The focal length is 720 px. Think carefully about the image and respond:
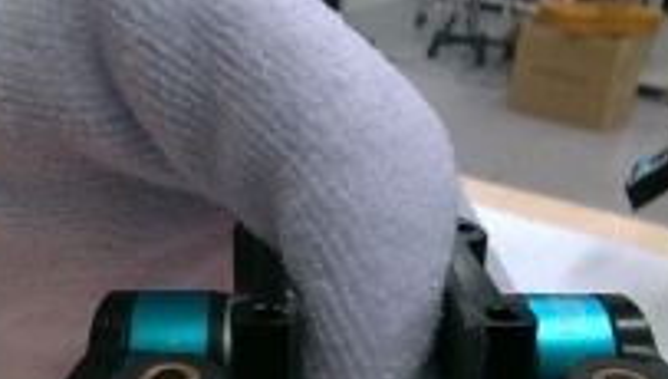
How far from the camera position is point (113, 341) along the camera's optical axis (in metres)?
0.07

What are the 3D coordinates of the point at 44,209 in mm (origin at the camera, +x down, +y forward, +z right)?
(3, 91, -38)

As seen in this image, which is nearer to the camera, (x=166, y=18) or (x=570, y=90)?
(x=166, y=18)

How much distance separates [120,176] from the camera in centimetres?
9.0

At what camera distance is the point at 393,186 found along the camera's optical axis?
8.2 cm

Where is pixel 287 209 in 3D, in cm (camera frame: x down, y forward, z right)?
(0.2, 7.9, -0.5)

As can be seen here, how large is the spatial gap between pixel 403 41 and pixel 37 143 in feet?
13.64

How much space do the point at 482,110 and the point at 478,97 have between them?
182 millimetres

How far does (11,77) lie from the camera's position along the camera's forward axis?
8.2 centimetres

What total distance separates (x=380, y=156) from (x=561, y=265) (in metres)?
0.52

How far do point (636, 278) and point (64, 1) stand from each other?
55.0cm

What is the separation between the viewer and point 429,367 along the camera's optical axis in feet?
0.27

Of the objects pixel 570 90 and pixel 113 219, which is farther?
pixel 570 90

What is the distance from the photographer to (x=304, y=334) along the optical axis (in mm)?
78

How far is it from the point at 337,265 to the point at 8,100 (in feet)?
0.14

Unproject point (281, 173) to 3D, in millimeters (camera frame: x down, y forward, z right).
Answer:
(-2, 79, -6)

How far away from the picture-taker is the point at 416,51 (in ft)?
12.96

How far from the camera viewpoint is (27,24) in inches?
3.16

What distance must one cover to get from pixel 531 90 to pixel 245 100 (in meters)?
3.06

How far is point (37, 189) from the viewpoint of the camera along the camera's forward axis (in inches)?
3.54

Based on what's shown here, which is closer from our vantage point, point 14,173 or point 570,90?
point 14,173
